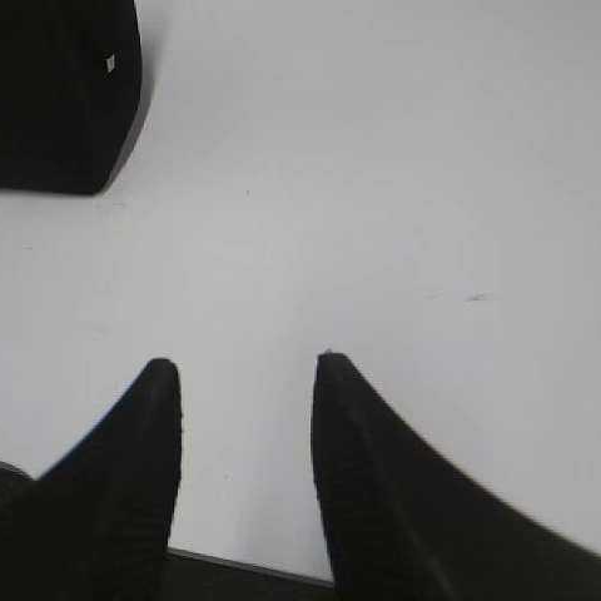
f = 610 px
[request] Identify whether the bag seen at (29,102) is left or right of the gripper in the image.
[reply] Left.
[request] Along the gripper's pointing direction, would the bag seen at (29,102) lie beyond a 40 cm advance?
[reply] No.
